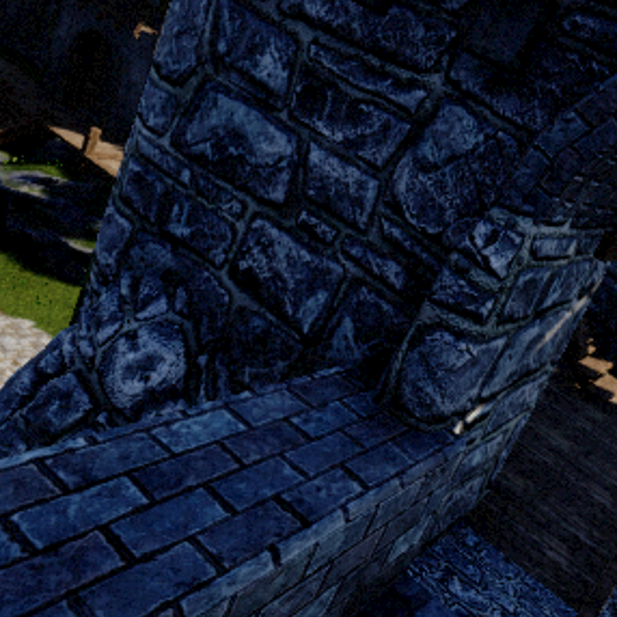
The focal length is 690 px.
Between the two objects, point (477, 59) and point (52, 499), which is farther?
point (477, 59)

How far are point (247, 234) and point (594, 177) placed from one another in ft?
8.03

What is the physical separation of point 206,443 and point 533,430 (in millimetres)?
5745

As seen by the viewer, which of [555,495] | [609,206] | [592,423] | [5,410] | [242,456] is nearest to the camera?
[242,456]

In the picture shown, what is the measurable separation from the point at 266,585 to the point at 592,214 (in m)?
2.92

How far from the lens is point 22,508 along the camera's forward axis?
8.98ft

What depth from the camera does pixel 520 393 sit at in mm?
5258

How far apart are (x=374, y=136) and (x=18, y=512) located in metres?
2.75

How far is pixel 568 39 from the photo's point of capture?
3.44 m

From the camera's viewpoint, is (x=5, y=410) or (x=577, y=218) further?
(x=5, y=410)

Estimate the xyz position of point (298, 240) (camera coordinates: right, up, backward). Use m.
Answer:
(-0.03, 0.47, -4.74)

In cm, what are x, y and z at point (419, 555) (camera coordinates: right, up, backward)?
(91, -193, -549)

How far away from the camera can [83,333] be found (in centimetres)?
568

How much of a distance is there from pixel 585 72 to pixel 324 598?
3.00m

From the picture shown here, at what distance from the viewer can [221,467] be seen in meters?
3.26

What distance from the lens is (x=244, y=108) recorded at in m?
4.94

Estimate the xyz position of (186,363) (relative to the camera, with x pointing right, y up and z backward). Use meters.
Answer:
(-0.82, -0.38, -5.33)

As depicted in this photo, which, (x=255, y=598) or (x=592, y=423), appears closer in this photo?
(x=255, y=598)

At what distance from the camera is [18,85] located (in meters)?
32.9

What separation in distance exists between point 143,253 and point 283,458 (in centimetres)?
279

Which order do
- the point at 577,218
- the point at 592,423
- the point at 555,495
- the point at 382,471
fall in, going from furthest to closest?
1. the point at 592,423
2. the point at 555,495
3. the point at 577,218
4. the point at 382,471

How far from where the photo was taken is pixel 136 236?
576 centimetres

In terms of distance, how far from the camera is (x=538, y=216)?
3.59 meters
